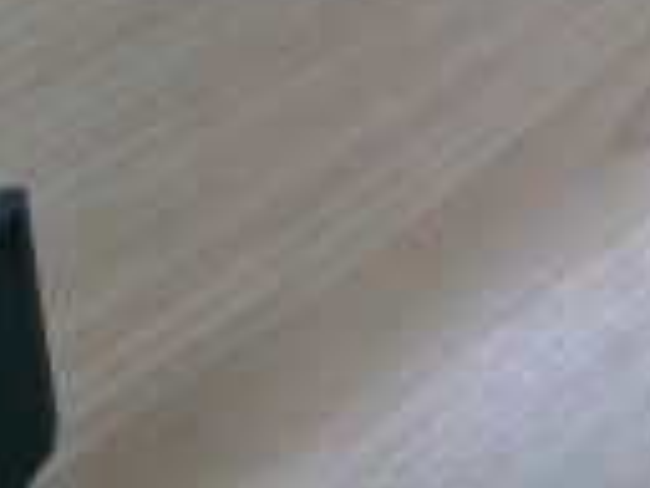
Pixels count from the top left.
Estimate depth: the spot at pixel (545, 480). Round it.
about 13 cm
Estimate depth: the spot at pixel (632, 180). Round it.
about 15 cm
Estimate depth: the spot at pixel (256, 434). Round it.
about 14 cm
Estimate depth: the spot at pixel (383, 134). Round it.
about 16 cm
